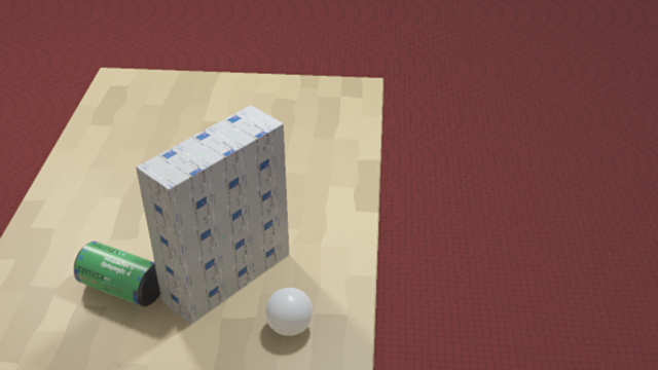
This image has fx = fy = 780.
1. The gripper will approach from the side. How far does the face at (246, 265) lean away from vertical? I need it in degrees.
0
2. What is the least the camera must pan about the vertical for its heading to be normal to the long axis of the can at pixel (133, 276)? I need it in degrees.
25
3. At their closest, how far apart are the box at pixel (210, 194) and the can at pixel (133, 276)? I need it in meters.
0.006
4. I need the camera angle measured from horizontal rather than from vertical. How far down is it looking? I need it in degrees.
39
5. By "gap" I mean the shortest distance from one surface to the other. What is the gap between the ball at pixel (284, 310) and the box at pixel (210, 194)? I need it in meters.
0.073
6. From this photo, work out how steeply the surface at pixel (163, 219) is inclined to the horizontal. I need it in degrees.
90
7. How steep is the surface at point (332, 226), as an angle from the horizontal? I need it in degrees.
0
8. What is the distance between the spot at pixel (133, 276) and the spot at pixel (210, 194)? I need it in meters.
0.191
